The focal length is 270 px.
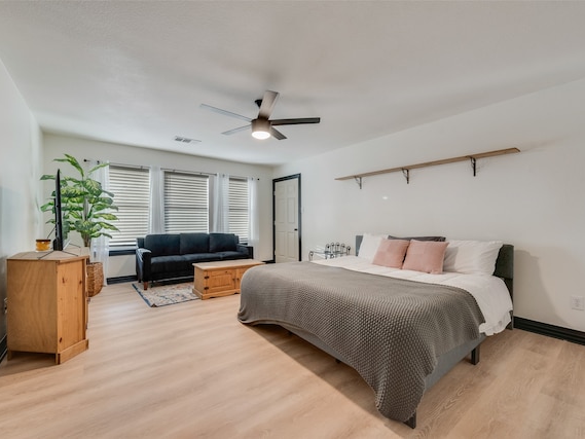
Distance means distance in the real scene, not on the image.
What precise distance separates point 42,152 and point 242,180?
3.45m

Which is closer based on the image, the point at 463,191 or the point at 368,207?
the point at 463,191

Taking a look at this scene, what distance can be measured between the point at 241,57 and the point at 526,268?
3545 millimetres

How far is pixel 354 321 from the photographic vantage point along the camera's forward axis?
1838 millimetres

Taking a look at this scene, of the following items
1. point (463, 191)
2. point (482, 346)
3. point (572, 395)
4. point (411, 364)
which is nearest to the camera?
point (411, 364)

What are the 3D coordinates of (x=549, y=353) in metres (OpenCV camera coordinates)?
(2.27, 1.18, 2.39)

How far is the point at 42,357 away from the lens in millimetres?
2262

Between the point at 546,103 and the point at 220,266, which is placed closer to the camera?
the point at 546,103

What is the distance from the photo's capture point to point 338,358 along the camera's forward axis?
201cm

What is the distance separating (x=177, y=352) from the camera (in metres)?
2.38

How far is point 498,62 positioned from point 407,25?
3.46ft

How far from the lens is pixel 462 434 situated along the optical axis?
58.1 inches

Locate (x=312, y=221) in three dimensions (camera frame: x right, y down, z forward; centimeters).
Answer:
(41, 4, 563)

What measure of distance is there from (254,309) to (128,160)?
3898 mm

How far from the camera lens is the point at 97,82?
2.66 metres

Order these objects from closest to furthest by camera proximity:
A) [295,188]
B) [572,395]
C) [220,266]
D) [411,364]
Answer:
[411,364]
[572,395]
[220,266]
[295,188]

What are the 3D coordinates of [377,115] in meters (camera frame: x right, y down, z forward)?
(1.09, -1.33, 3.46)

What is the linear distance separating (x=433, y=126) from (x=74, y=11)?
3.85m

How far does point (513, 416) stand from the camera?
1.61 metres

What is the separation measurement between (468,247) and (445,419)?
6.43ft

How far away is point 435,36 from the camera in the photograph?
1.99m

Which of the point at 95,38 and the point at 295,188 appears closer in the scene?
the point at 95,38

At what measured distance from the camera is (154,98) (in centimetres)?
297
